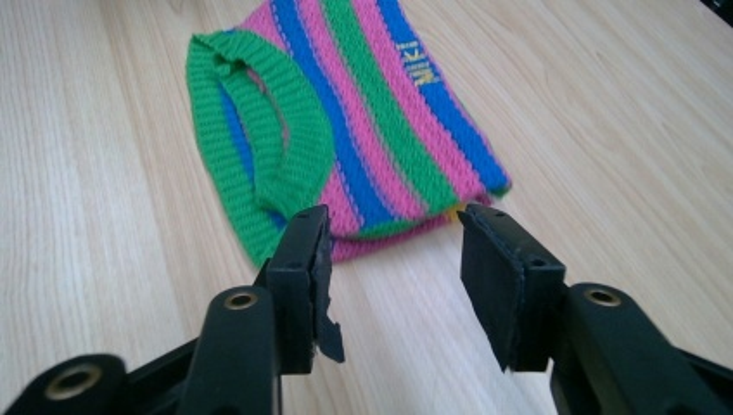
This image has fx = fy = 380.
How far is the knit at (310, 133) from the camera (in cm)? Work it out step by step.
Physical size ~ 13.2 cm
Edges: (213, 179), (440, 72)
Apparent size = sqrt((440 - 213)**2 + (179 - 72)**2) = 251 px
Distance from the camera = focal length * physical size / apparent size = 380 * 13.2 / 251 = 20.0 cm
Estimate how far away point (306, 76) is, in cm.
20.5
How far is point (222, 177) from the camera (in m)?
0.19
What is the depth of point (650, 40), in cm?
32.5
